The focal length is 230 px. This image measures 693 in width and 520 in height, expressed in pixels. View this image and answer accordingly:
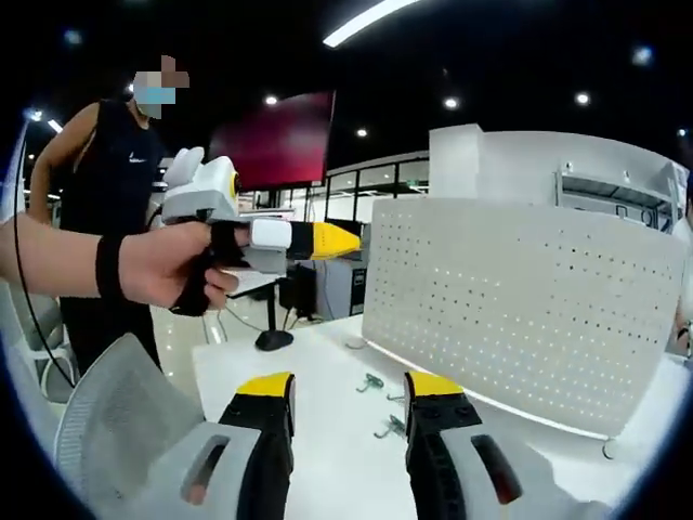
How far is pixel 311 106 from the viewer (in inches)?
23.86

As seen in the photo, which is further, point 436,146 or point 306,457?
point 436,146

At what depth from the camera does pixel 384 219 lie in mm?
521

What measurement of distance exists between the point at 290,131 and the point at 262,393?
30.07 inches

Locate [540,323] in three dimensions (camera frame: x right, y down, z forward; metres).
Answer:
(0.310, 0.090, 0.269)

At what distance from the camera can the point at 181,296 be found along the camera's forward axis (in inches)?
6.10

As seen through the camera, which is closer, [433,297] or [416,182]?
[433,297]

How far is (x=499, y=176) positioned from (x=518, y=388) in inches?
107.67

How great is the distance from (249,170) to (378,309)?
0.634 meters

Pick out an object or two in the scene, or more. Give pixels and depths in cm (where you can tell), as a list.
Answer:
- table [315,455]: 23.1 cm
- person [114,206]

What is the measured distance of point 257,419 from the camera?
0.067 metres

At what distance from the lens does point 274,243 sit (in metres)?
0.163

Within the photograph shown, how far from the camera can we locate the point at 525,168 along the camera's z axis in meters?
1.886

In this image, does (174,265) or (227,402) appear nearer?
(174,265)

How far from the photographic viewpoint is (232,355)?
0.448 m

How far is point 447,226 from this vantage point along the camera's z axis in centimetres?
40.3

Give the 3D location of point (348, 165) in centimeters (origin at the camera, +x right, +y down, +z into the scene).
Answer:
(-4.7, -225.9, 467.0)

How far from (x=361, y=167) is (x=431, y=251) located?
4634 mm
